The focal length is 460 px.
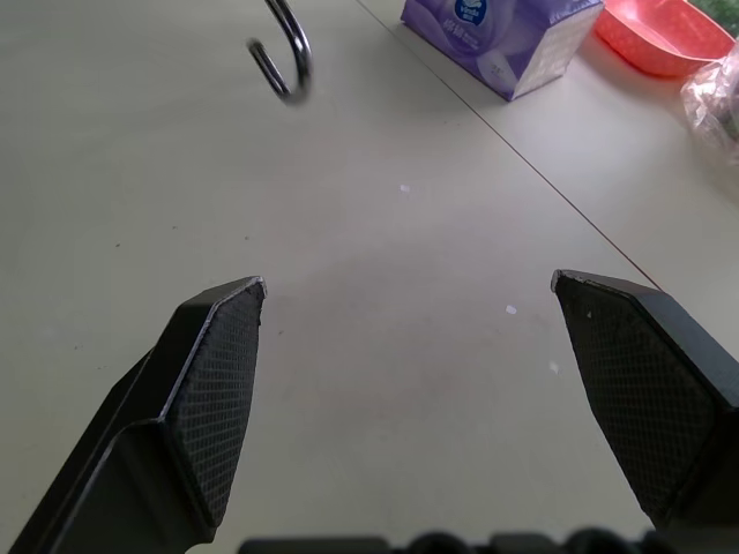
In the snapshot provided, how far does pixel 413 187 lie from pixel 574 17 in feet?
0.622

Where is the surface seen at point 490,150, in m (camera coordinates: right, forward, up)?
(0.085, 0.304, 0.085)

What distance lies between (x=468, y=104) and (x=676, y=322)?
0.298 metres

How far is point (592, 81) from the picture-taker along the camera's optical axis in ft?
1.277

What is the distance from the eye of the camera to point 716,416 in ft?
0.187

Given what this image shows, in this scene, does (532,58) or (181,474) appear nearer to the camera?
(181,474)

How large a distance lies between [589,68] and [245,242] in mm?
358

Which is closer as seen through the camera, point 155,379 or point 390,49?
point 155,379

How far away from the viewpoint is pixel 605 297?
0.081m

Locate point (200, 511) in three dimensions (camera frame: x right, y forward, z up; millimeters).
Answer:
(-23, 65, -34)

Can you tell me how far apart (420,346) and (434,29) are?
0.910 ft

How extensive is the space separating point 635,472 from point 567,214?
0.238 meters

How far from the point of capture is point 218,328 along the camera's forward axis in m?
0.073

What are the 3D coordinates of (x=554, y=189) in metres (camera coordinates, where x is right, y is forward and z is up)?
(0.124, 0.294, 0.056)

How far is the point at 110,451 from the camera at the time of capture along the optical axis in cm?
5.3

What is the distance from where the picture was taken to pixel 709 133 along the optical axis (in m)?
0.373

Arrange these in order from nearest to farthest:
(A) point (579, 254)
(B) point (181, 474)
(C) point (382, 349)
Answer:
(B) point (181, 474), (C) point (382, 349), (A) point (579, 254)

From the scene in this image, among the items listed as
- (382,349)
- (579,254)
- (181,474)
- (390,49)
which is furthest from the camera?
(390,49)

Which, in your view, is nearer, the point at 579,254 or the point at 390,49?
the point at 579,254

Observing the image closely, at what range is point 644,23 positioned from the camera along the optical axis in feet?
1.535

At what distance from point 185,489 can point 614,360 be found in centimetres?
7.1

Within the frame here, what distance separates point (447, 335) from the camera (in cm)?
21.1

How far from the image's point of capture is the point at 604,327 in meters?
0.081
